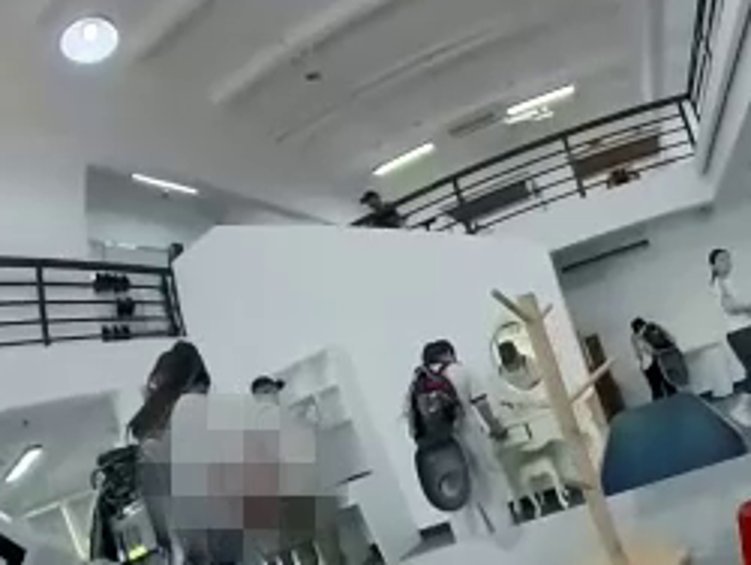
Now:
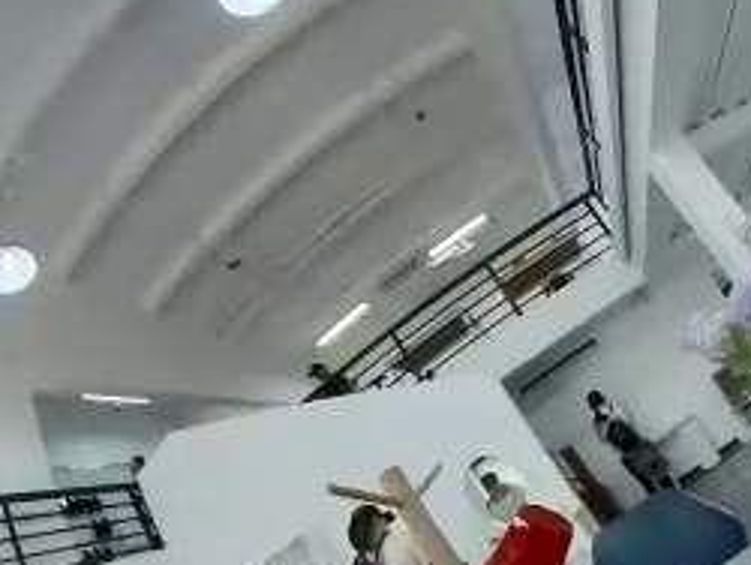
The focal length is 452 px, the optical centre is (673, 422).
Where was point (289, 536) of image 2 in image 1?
[311, 350]
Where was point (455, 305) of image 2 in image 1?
[521, 168]
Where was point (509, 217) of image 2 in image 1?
[596, 97]
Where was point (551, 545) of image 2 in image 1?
moved
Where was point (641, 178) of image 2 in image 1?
[743, 100]
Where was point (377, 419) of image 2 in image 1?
[418, 257]
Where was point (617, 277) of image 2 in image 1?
[688, 187]
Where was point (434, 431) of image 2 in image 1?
[475, 283]
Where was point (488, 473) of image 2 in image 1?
[507, 341]
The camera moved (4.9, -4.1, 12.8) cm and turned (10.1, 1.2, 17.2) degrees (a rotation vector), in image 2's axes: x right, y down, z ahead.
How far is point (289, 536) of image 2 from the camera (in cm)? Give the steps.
In image 1: (311, 350)
Lens distortion: too large to triangulate
Estimated depth ≈ 310.0 cm
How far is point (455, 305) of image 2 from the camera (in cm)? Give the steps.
In image 1: (521, 168)
Lens distortion: too large to triangulate
Estimated depth ≈ 511.7 cm
